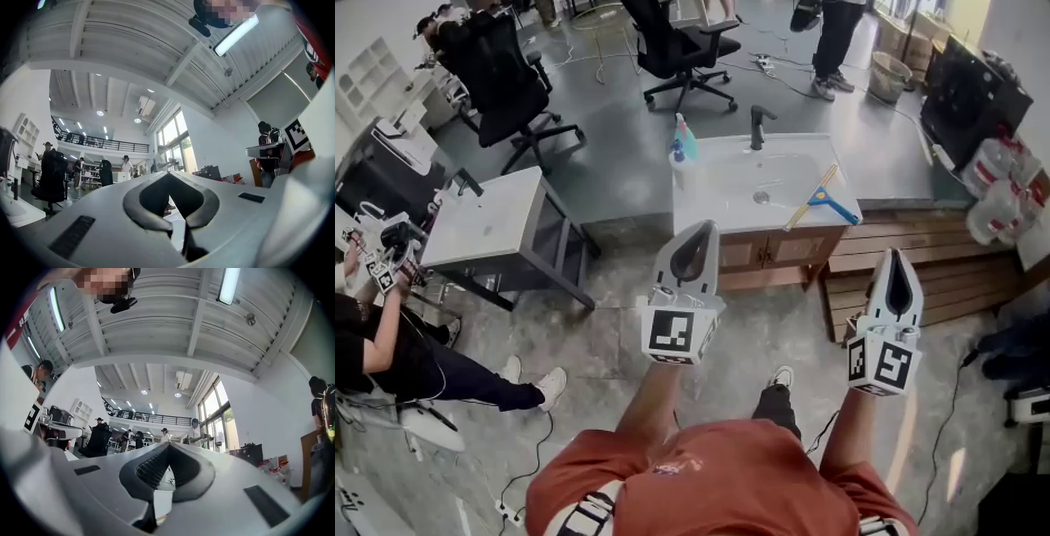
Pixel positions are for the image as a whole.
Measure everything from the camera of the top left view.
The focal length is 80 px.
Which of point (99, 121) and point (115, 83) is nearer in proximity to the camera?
point (115, 83)

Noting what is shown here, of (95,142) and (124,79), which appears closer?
(124,79)

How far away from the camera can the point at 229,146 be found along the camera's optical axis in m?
2.057

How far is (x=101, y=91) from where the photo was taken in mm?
4557

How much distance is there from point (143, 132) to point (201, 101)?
660.6cm

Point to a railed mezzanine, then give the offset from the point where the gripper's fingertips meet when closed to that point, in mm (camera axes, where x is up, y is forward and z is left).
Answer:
[97, 142], offset (-797, 5143, 5727)

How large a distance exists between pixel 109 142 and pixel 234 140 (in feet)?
26.245

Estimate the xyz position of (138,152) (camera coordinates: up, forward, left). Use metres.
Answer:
(-1.761, 6.717, 2.568)

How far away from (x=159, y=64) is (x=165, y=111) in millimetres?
4332

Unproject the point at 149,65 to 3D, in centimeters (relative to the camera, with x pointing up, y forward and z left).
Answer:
(132.9, 127.0, 35.3)

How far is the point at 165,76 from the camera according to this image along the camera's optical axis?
1.533m

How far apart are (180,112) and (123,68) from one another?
4.324m

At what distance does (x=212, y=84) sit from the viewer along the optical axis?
1.736m

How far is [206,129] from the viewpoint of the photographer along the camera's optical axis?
9.444 ft

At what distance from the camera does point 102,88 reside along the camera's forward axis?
437.9 centimetres

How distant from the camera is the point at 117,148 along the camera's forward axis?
19.655ft

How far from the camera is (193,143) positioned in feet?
10.754

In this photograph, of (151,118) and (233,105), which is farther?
(151,118)
